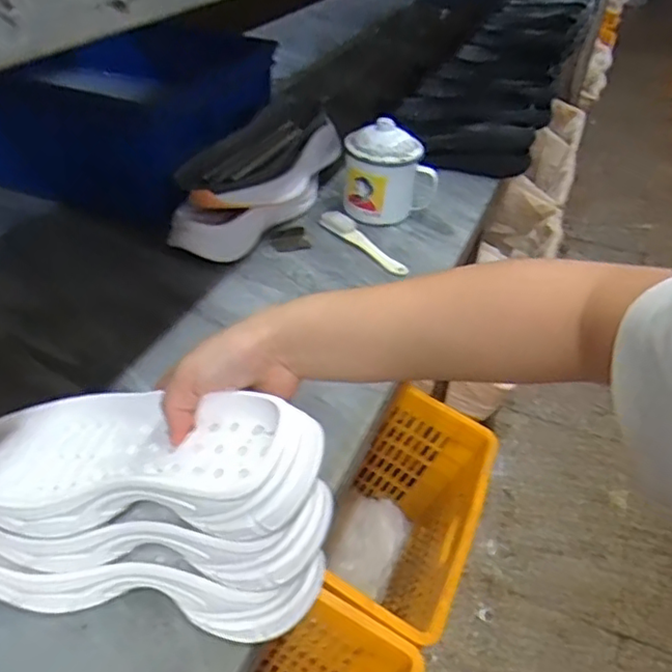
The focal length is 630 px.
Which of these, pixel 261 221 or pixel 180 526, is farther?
pixel 261 221

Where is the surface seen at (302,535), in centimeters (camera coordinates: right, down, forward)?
(-2.1, 12.6, 39.9)

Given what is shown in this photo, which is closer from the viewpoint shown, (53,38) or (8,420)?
(53,38)

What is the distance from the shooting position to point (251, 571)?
1.328 ft

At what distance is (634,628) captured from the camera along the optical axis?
1459 mm

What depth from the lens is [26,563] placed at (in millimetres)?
431

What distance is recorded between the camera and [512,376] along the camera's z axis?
400 millimetres

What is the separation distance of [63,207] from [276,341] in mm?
612

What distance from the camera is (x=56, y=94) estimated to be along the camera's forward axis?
83.2 cm

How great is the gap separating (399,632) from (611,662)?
0.765 m

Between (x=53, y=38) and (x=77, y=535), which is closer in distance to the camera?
(x=53, y=38)

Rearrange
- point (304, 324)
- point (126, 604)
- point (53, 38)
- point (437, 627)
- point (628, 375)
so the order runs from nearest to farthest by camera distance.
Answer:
1. point (53, 38)
2. point (628, 375)
3. point (304, 324)
4. point (126, 604)
5. point (437, 627)

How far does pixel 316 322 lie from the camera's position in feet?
1.316

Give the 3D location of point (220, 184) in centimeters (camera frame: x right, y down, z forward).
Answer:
(-14.9, -19.5, 81.2)

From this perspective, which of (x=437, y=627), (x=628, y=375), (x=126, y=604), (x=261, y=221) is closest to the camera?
(x=628, y=375)

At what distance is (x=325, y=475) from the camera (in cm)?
54.7

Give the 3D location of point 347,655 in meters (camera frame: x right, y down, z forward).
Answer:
(0.019, 0.509, 1.005)

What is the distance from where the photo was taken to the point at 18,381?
2.004 ft

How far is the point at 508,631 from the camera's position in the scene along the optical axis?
1421 mm

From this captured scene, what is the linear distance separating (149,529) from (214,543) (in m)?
0.047

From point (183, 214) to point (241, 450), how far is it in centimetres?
45.9

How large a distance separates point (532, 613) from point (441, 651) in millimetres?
245

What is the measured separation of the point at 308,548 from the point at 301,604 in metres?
0.055
